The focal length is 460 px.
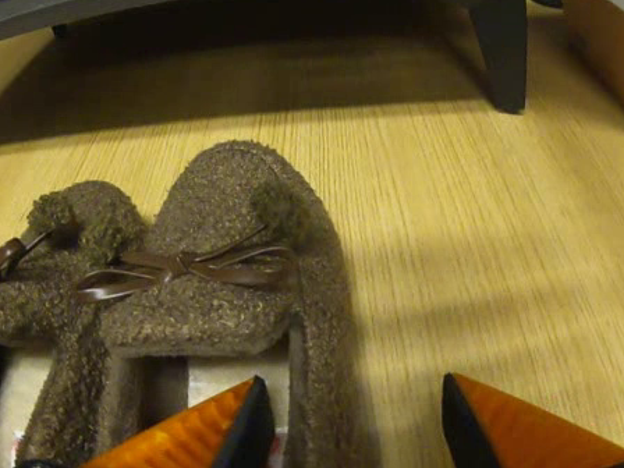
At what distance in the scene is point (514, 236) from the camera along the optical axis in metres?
0.223

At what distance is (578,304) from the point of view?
19.2 centimetres

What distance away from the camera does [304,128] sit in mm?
293

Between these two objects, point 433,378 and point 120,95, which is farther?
point 120,95

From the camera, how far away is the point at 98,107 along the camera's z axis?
34.5cm

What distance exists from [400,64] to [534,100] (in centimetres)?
11.4

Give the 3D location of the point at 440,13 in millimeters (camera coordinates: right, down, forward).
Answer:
(131, -257, 392)

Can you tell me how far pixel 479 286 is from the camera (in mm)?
208

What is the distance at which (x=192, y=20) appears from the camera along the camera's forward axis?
1.440ft

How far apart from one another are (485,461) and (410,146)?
222mm

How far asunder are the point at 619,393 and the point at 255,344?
16.5cm

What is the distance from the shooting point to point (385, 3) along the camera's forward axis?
41.7 centimetres

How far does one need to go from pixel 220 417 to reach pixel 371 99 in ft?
0.858

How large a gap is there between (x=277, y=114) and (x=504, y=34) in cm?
17.1

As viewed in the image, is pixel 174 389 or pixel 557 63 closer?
pixel 174 389

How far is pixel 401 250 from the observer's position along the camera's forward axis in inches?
8.96

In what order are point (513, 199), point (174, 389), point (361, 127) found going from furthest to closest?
point (361, 127)
point (513, 199)
point (174, 389)

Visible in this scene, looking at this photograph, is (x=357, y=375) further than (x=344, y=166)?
No

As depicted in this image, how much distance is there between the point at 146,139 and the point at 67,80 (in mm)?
189

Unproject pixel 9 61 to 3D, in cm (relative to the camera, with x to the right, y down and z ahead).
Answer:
(-42.9, -24.8, 46.7)

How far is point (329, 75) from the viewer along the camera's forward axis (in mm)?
330

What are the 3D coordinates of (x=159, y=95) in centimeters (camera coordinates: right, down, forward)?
(-13.0, -12.7, 34.0)

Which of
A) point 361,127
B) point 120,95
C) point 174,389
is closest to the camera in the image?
point 174,389
